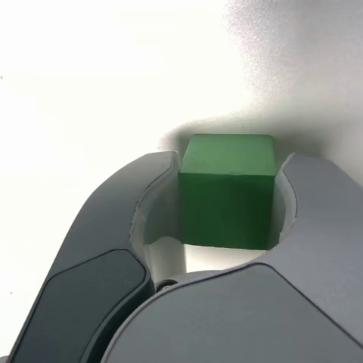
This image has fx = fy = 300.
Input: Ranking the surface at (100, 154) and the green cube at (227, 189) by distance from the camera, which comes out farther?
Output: The surface at (100, 154) sits farther back.
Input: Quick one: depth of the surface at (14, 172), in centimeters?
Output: 18.9cm.
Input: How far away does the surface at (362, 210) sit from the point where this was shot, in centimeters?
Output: Maybe 7.7cm.
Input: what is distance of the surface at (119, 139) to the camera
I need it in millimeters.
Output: About 160mm.
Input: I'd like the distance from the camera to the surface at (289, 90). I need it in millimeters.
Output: Roughly 131mm from the viewpoint.
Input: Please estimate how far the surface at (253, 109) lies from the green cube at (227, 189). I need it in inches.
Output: Roughly 1.8in in a straight line.
